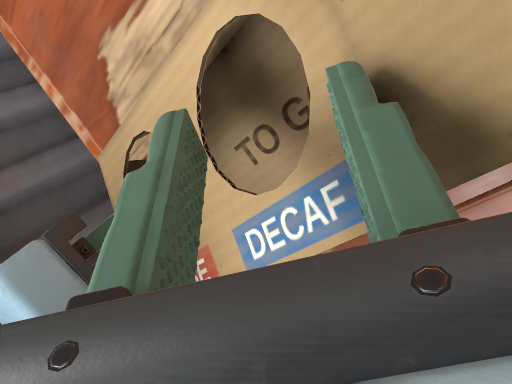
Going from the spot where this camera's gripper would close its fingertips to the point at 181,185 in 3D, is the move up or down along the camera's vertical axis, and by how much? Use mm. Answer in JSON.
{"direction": "down", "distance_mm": 23}

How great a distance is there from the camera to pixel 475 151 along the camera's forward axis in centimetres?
12.7

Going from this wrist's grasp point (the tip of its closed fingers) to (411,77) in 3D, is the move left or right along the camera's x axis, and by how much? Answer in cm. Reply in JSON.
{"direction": "right", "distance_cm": 4.3}

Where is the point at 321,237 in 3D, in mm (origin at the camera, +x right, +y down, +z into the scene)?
(24, 17, 174)

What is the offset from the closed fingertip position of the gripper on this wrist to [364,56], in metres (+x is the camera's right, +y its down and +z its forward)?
(0.032, -0.018, -0.002)

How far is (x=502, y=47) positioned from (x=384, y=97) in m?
0.036

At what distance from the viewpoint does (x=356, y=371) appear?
53 millimetres

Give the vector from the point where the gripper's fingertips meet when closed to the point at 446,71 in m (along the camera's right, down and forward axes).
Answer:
(0.049, -0.008, -0.021)

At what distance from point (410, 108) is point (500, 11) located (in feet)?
0.109

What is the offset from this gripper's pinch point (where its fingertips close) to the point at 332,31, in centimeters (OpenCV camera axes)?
(2.3, -2.8, 0.6)

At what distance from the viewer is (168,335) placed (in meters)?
0.064

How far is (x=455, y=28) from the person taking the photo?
0.414 ft

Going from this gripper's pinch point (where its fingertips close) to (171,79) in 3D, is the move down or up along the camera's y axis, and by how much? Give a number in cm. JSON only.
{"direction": "up", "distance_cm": 3.1}

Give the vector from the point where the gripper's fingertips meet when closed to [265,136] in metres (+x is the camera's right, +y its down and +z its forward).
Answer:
(0.004, -0.010, 0.141)

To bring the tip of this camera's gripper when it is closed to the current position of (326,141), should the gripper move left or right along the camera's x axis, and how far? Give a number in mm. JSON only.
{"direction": "right", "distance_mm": 22}

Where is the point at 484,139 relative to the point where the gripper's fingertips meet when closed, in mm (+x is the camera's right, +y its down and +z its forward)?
(57, 11, -26)

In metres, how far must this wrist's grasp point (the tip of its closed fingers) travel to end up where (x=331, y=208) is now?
0.043

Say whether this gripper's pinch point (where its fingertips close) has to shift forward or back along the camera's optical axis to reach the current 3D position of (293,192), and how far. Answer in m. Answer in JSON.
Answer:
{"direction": "forward", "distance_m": 0.031}

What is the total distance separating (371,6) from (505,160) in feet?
0.198

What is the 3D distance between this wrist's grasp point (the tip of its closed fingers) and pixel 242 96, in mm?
142
